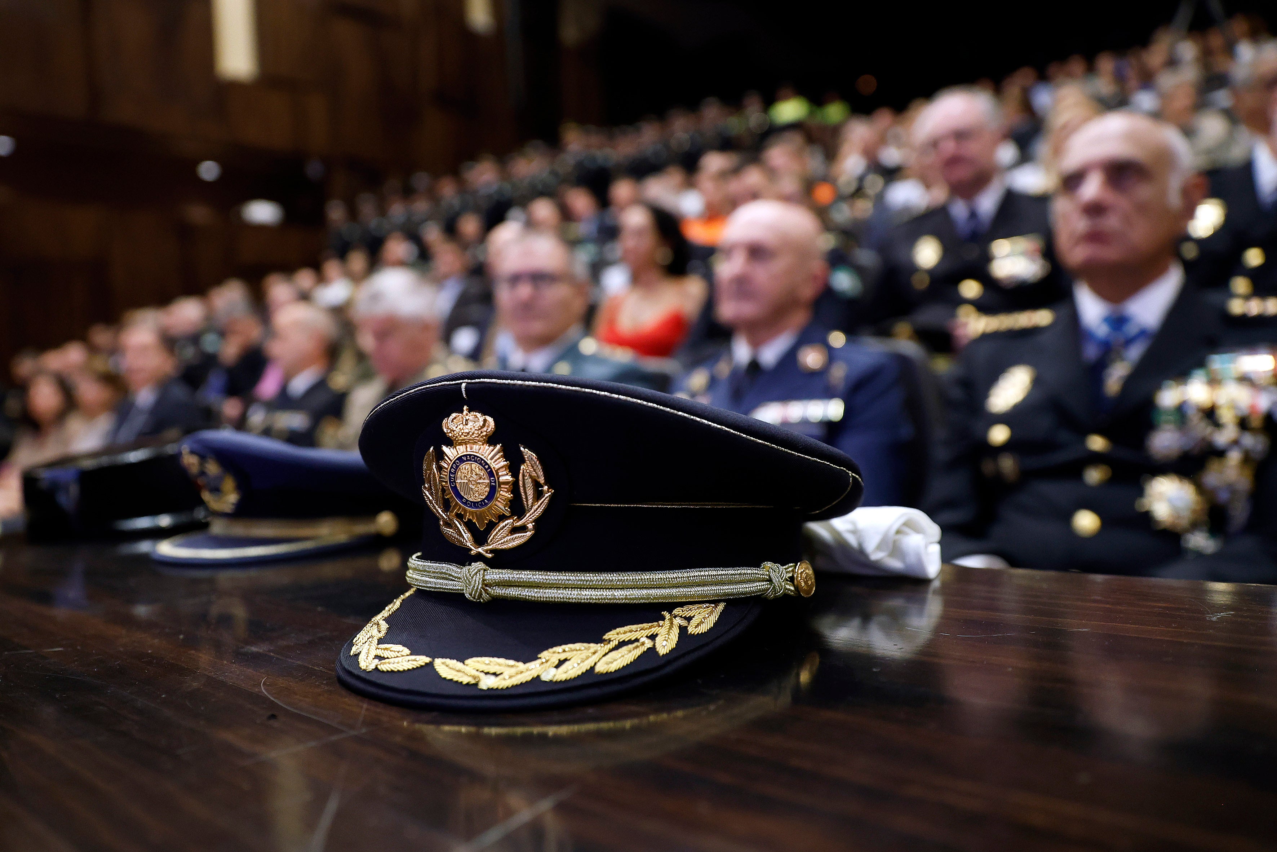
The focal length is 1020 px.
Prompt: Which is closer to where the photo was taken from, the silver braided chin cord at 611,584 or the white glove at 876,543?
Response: Pretty sure it's the silver braided chin cord.

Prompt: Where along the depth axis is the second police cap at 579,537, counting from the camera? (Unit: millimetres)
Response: It's roughly 541 mm from the lens.

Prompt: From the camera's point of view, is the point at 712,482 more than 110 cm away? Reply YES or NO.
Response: NO.

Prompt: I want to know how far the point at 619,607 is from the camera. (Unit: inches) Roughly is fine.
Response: Roughly 21 in.

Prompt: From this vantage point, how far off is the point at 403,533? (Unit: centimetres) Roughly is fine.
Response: The point at 403,533 sits about 98 cm away.

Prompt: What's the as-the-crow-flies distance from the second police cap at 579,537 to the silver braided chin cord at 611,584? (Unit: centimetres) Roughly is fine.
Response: Roughly 3 cm in a straight line.

